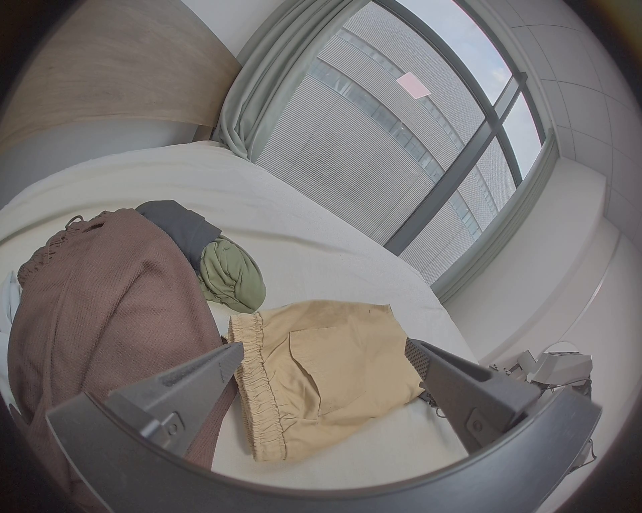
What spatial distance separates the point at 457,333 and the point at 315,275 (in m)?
1.088

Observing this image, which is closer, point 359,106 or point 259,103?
point 259,103

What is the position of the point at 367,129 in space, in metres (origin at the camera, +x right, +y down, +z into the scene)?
(0.316, -0.865, 0.985)

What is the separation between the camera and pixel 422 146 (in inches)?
42.17

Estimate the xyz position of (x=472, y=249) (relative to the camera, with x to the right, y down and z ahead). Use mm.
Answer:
(1527, -76, 1394)

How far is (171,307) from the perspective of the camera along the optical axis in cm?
14.3

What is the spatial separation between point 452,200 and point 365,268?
4.009 feet

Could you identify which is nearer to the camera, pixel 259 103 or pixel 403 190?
pixel 259 103

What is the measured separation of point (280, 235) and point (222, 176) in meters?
0.334

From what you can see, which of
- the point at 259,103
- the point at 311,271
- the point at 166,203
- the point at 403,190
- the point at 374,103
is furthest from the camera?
the point at 403,190

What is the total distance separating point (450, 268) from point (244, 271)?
196.4cm

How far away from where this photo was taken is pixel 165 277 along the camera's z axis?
0.151 metres

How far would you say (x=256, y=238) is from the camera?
397mm

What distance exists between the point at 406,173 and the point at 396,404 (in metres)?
1.432

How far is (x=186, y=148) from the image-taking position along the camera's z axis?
20.45 inches

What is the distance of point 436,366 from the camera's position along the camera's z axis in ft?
0.199

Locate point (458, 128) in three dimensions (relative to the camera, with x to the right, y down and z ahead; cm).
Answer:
(113.5, -105.8, 97.0)

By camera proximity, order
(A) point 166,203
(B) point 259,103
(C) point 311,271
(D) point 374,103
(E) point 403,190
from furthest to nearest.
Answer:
(E) point 403,190 > (D) point 374,103 > (B) point 259,103 > (C) point 311,271 > (A) point 166,203

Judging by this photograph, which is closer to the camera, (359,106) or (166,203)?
(166,203)

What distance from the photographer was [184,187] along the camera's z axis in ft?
1.149

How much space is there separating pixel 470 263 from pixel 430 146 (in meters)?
1.227

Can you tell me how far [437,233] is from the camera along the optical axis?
1.394 m

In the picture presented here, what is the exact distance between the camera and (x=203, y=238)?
232mm
